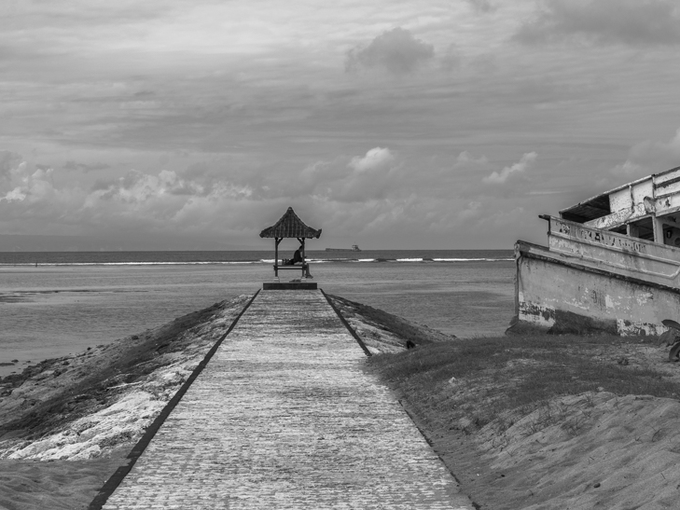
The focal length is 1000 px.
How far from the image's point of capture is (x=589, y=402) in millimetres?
9198

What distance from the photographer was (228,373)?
1377 cm

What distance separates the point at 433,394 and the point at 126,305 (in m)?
36.1

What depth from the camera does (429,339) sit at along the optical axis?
27.8m

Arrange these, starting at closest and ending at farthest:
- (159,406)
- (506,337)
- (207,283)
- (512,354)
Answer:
(159,406) < (512,354) < (506,337) < (207,283)

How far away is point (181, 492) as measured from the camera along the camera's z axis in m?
7.43

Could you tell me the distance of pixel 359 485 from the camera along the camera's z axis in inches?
302

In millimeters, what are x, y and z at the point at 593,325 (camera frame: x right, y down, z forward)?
(5514, 1541, 21635)

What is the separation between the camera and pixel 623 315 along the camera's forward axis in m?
21.5

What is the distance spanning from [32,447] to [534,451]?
5.73 m

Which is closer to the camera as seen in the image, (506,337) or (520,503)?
(520,503)

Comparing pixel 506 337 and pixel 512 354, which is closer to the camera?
pixel 512 354

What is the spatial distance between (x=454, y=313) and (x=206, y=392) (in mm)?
27736

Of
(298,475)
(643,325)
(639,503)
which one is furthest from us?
(643,325)

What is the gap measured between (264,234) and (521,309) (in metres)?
13.5

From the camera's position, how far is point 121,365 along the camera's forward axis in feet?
68.0

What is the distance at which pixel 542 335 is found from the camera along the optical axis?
2095 cm

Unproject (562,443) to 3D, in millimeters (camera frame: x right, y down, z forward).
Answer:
(1851, 1565, 8252)

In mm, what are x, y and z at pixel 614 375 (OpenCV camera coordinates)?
(3059, 1342, 11085)

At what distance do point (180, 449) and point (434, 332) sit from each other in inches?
865

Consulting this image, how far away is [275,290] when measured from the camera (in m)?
34.9

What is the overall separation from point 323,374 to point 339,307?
45.2 feet

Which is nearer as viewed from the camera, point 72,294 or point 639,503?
point 639,503
